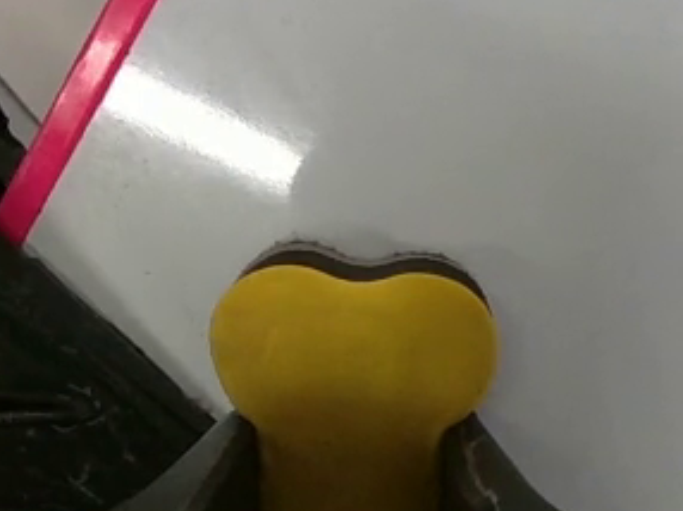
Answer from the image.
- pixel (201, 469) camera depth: 11.6 cm
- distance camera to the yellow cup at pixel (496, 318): No yellow cup visible
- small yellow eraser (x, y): (352, 438)
